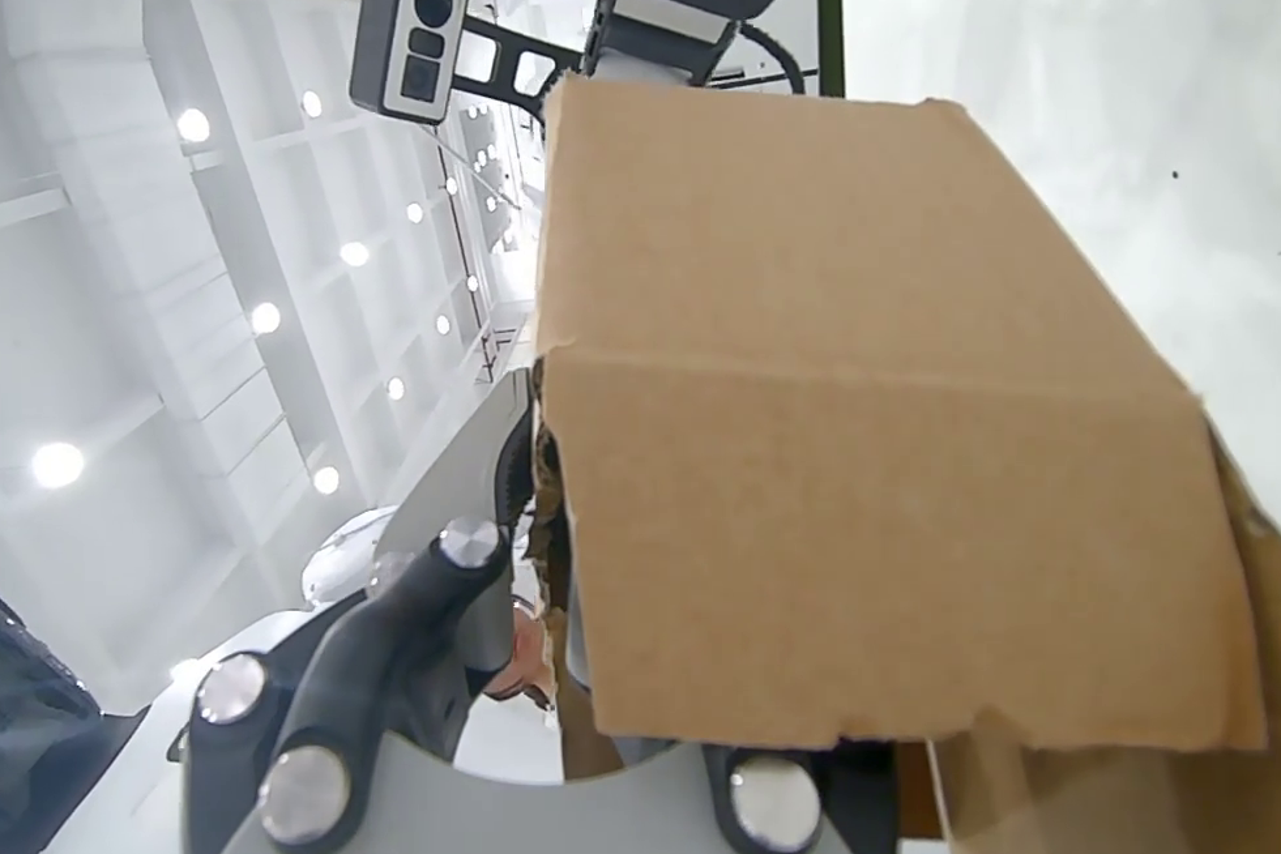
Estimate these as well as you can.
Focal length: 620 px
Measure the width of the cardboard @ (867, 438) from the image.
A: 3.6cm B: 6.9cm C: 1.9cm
B
